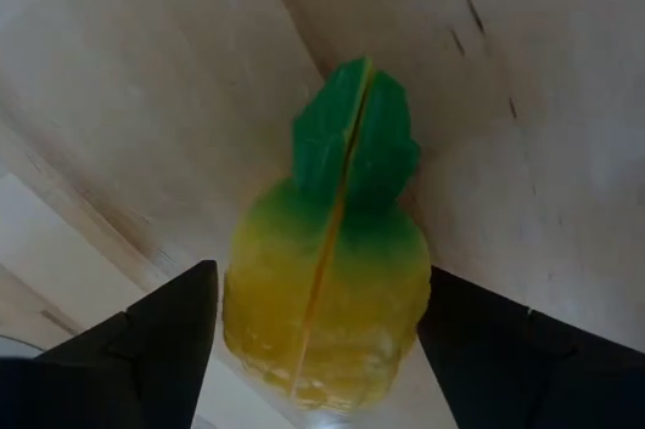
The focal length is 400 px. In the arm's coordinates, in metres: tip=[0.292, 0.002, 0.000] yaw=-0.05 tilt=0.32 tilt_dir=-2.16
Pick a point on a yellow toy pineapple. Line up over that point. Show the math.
Yellow toy pineapple: pixel (330, 294)
Going straight down, the gripper lands at: (314, 282)
Gap right in the picture ≈ 0.004 m
Gap up in the picture ≈ 0.021 m, after correcting for the viewing angle (in raw pixels, the point is below the landing spot)
Picture right, in the arm's axes = (cos(yaw), sin(yaw)) = (cos(-0.05), sin(-0.05)) = (0.999, -0.050)
Picture up, in the arm's axes = (-sin(yaw), cos(yaw)) = (0.050, 0.999)
Move = gap right × picture right + gap up × picture up = 0.004 × (0.999, -0.050) + 0.021 × (0.050, 0.999) = (0.005, 0.021) m
Target = tip + move = (0.292, 0.002) + (0.005, 0.021) = (0.297, 0.023) m
Length of the move = √(0.005² + 0.021²) = 0.022 m
Lined up to begin with (within 0.02 m)? 0.022 ≥ 0.02, so no
